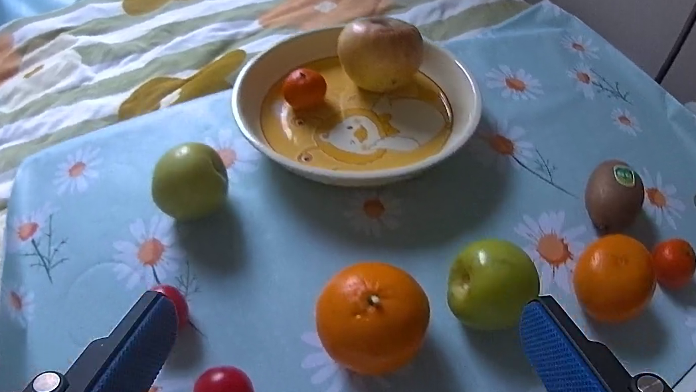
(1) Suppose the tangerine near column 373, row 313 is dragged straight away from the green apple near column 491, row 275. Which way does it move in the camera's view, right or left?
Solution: left
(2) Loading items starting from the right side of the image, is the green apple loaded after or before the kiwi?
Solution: after
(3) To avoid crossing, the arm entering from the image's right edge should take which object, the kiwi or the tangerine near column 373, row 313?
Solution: the kiwi
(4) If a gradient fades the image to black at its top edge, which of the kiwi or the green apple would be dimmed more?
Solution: the kiwi
